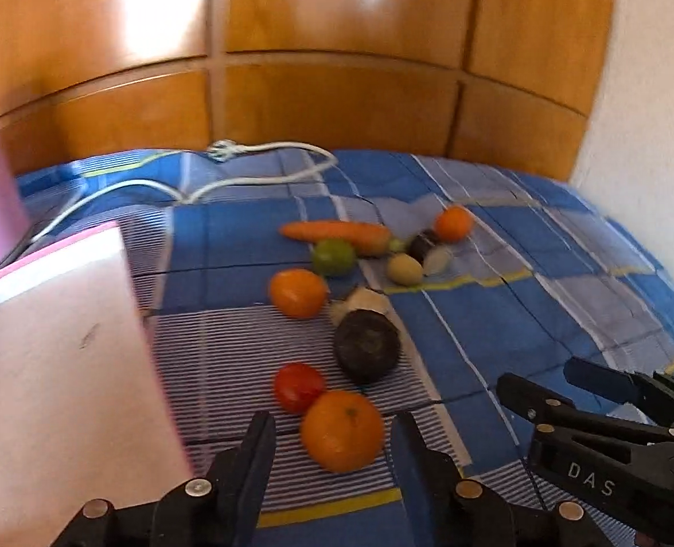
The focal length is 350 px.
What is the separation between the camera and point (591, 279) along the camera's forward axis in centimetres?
34.5

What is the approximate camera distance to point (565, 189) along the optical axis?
1.972 feet

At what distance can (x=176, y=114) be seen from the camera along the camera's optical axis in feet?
1.409

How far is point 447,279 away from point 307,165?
24.9 centimetres

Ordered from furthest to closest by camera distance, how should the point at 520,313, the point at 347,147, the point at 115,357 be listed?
the point at 347,147 > the point at 520,313 > the point at 115,357

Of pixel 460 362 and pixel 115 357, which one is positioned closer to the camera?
pixel 115 357

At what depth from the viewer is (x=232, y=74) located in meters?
0.424

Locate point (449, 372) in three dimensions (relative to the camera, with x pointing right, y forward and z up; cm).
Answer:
(7.4, 21.7, -6.3)

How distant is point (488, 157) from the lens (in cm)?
61.9

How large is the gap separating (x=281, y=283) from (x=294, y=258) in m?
0.071

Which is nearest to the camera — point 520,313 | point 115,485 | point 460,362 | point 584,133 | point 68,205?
point 115,485

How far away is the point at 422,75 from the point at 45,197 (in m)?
0.600

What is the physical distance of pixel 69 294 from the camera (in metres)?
0.234

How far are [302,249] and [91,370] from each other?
0.203m

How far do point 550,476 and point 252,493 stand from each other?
0.110 meters

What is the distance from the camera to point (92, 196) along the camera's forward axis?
361mm

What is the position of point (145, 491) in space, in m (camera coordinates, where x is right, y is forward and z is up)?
(-0.095, 0.129, -0.103)

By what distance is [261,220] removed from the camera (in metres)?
0.338

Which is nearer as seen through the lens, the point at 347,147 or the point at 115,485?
the point at 115,485

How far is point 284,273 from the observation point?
0.244 m

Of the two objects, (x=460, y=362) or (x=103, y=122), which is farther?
(x=103, y=122)

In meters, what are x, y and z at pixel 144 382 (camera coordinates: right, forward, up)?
(-0.115, 0.181, -0.061)

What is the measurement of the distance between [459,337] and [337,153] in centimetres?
34.9
